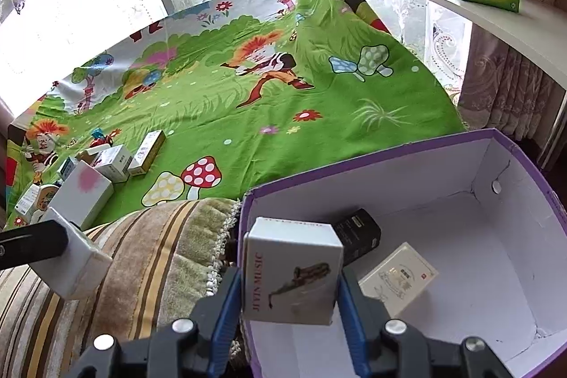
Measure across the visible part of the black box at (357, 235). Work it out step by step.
Actual size ≈ 5.2 cm
Opposite edges: (349, 212), (365, 255)
Size in pixels = √((365 − 349)² + (255 − 212)²) = 46 px
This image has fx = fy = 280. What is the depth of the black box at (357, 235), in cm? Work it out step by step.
Depth = focal length × actual size ÷ size in pixels = 280 × 5.2 ÷ 46 = 31.7 cm
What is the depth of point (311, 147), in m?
0.291
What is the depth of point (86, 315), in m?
0.130
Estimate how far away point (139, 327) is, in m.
0.134
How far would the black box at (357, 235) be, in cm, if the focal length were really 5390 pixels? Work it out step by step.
Depth = focal length × actual size ÷ size in pixels = 5390 × 5.2 ÷ 46 = 609.3 cm
